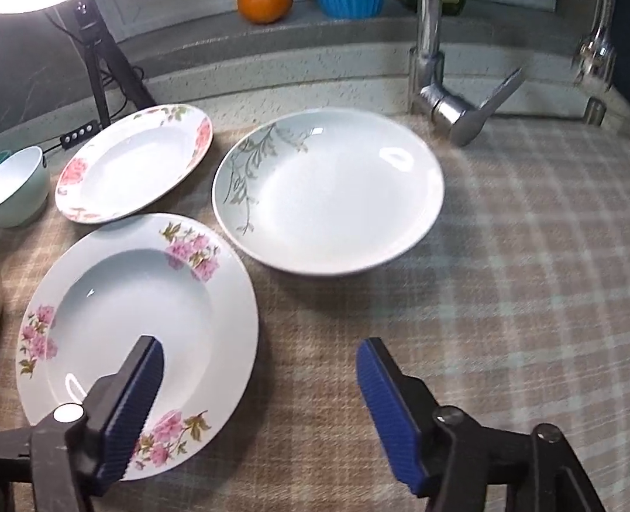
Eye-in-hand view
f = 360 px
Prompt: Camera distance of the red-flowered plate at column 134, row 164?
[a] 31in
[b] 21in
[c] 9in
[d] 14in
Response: [d] 14in

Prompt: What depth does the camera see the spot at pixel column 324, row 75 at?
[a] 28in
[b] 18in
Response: [b] 18in

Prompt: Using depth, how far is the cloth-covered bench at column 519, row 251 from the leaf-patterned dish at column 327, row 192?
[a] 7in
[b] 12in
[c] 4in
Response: [a] 7in

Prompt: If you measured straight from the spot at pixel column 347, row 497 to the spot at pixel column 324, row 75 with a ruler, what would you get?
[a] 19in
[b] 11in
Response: [a] 19in

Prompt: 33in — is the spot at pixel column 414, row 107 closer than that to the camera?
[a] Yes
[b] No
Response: [a] Yes

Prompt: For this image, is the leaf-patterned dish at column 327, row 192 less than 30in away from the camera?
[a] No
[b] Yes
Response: [b] Yes

